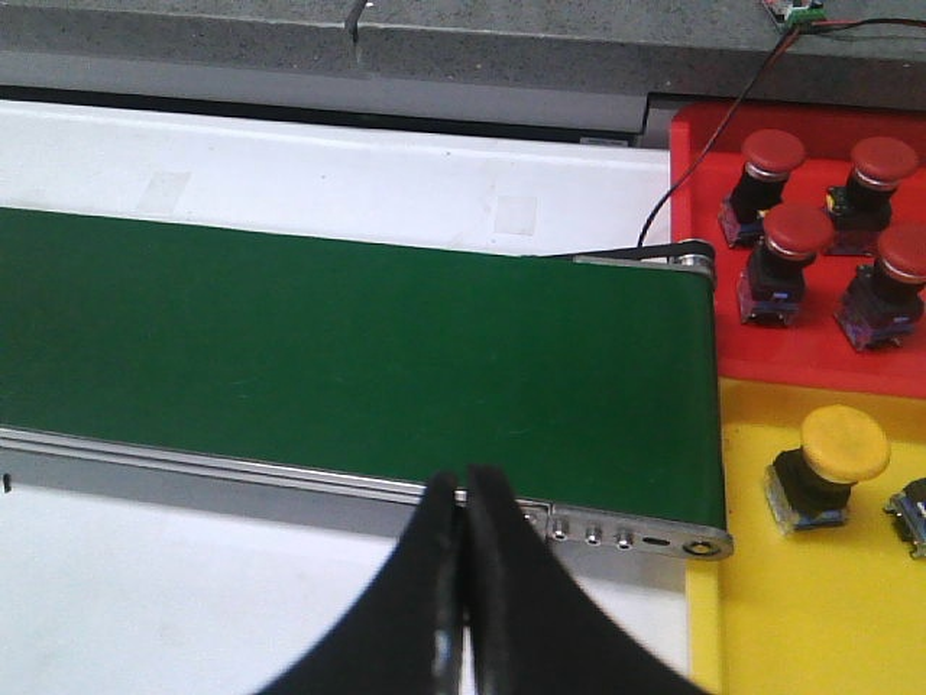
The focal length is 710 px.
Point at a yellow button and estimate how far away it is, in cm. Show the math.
Location: (847, 449)
Opposite edges: (845, 406), (845, 482)
Size in pixels = 482 - 406 = 76 px
Real size ≈ 3.6 cm
Depth = focal length * real size / size in pixels = 710 * 3.6 / 76 = 33.6 cm
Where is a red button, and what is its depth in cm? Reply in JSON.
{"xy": [773, 151], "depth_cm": 44.4}
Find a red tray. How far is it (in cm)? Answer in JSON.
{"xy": [808, 354], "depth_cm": 44.2}
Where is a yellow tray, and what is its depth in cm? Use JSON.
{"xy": [812, 611], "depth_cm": 35.2}
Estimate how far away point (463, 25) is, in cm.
51.3
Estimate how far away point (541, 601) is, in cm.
7.6
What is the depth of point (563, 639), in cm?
6.9
